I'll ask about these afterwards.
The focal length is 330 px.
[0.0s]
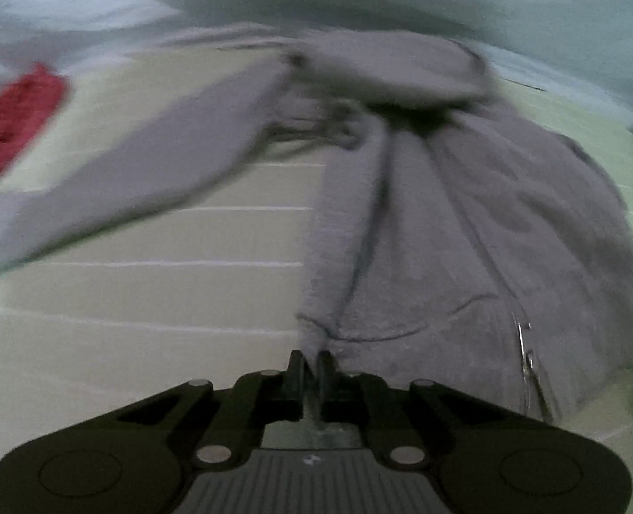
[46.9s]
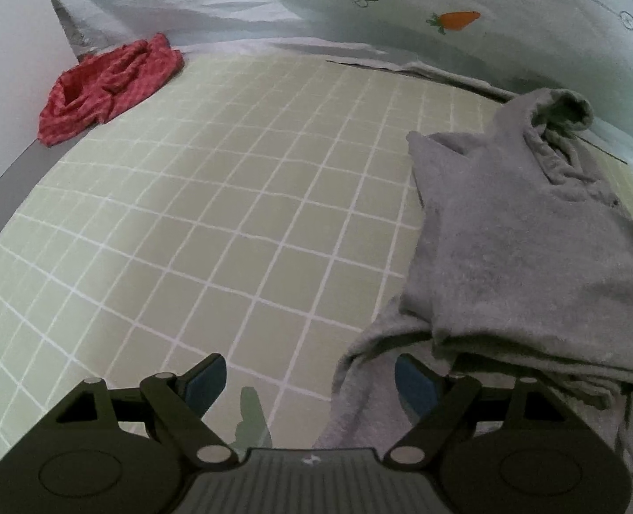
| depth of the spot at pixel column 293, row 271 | 22.4 centimetres |
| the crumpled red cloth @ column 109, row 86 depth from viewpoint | 37.5 centimetres |
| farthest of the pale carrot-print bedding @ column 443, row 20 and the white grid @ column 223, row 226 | The pale carrot-print bedding |
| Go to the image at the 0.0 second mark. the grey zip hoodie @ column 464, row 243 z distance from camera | 18.6 centimetres |
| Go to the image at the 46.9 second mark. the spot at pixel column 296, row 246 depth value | 23.7 centimetres |
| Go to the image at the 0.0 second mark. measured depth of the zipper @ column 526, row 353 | 15.0 centimetres |
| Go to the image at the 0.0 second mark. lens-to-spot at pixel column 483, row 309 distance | 16.0 centimetres |
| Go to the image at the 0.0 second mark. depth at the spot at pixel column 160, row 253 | 21.2 centimetres |
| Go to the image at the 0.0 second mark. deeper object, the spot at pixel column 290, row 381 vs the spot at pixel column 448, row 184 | The spot at pixel column 448, row 184 |
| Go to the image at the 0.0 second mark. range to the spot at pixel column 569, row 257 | 18.1 centimetres |
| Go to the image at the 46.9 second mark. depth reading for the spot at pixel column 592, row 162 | 28.1 centimetres |
